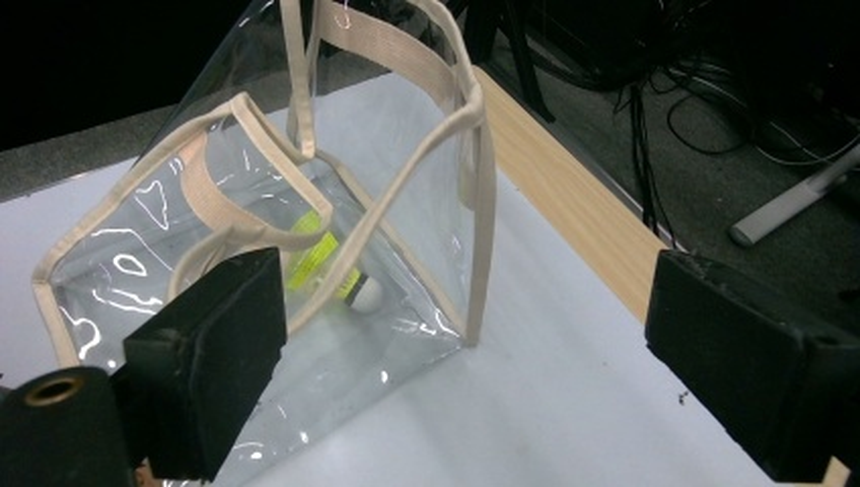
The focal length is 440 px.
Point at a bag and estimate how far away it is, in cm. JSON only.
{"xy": [341, 177], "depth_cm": 39.7}
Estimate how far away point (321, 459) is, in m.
0.281
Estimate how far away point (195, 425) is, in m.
0.062
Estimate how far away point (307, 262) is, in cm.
32.3
